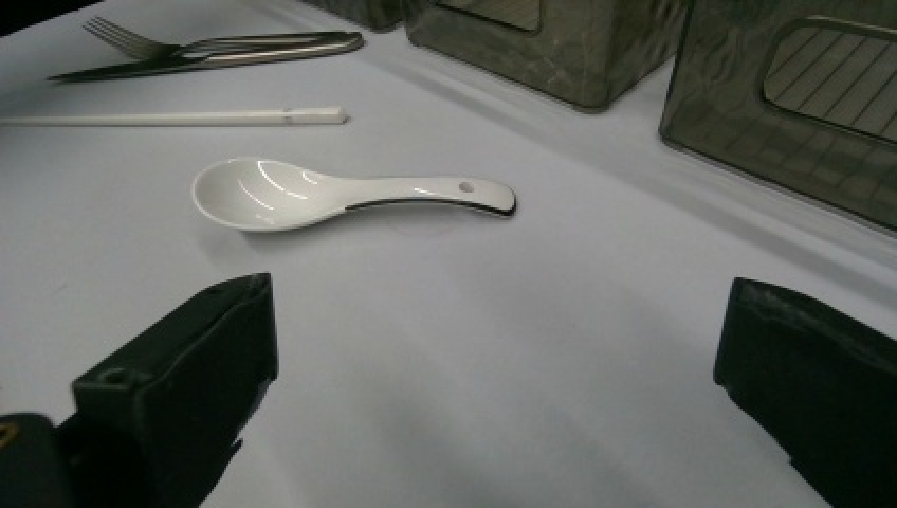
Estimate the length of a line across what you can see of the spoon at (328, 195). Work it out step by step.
Physical size ≈ 13.2 cm
Endpoints: (193, 195), (513, 195)
Apparent size = 513 - 193 = 320 px
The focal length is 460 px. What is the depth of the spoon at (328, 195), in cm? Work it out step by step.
Distance from the camera = focal length · physical size / apparent size = 460 · 13.2 / 320 = 19.0 cm
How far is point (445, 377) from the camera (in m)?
0.145
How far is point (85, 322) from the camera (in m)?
0.185
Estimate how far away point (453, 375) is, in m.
0.145
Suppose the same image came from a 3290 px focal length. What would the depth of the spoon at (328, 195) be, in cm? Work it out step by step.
Distance from the camera = focal length · physical size / apparent size = 3290 · 13.2 / 320 = 135.7 cm
